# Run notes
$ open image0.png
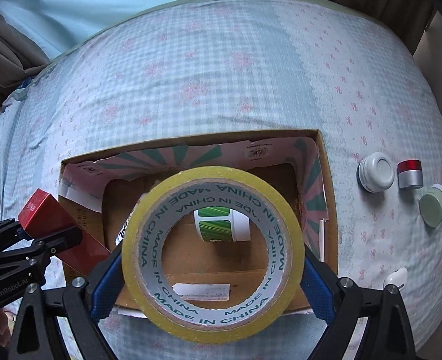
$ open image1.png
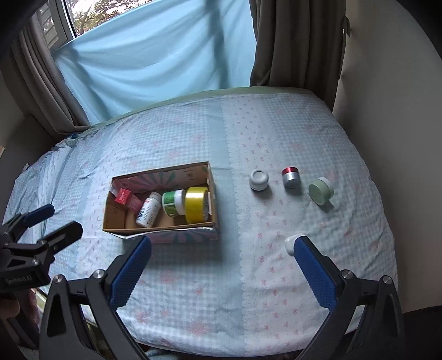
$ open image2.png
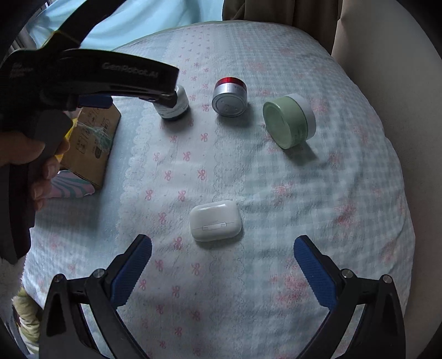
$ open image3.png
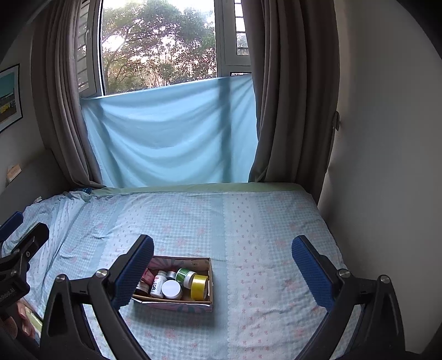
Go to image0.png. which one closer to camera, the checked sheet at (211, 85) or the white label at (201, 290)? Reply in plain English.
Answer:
The white label is in front.
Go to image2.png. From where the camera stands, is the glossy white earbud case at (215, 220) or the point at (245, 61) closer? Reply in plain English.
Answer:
The glossy white earbud case at (215, 220) is nearer the lens.
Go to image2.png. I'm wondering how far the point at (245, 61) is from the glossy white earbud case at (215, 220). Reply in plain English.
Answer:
approx 33.8 centimeters
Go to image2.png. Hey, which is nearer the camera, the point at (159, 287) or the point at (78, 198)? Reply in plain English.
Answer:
The point at (159, 287).
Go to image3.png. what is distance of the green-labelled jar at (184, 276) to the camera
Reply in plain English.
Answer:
It's roughly 52.5 centimeters from the lens.
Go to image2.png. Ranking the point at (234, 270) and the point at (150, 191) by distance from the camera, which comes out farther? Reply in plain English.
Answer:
The point at (150, 191) is further.
